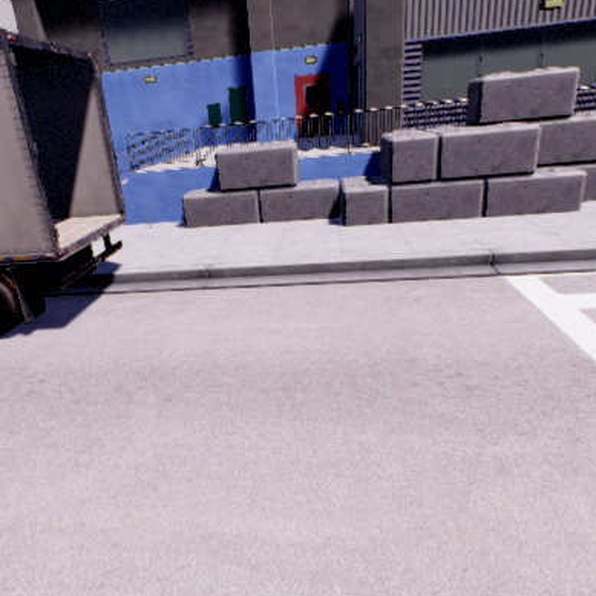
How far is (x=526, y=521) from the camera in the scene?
361 centimetres

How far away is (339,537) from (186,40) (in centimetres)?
2247

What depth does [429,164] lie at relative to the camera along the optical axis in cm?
1109

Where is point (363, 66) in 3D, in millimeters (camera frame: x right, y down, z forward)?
(1689, -6254, 13956)

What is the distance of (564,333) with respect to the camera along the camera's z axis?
6.44 meters

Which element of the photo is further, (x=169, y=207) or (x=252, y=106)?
(x=252, y=106)

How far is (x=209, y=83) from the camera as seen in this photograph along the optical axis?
21711 mm

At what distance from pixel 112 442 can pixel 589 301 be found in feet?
21.7

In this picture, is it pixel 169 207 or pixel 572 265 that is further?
pixel 169 207

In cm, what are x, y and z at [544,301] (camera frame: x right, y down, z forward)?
(347, 7, 745)

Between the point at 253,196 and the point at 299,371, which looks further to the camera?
the point at 253,196

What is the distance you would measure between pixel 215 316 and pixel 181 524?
424 cm

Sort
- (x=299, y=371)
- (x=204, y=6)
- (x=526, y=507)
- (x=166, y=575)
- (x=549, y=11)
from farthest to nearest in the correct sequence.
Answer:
(x=204, y=6)
(x=549, y=11)
(x=299, y=371)
(x=526, y=507)
(x=166, y=575)

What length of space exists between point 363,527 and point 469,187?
923 centimetres

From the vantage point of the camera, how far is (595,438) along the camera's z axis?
4.47 metres

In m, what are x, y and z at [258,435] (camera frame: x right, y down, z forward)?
(-0.40, 1.33, 4.64)

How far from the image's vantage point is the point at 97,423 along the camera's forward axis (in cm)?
492

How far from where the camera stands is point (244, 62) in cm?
2139

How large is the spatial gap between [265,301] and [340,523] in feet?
15.9

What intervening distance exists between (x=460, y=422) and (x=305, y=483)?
1673mm

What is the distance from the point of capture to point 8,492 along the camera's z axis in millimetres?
3963

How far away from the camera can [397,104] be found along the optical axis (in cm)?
1396

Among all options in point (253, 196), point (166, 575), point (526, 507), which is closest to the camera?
point (166, 575)
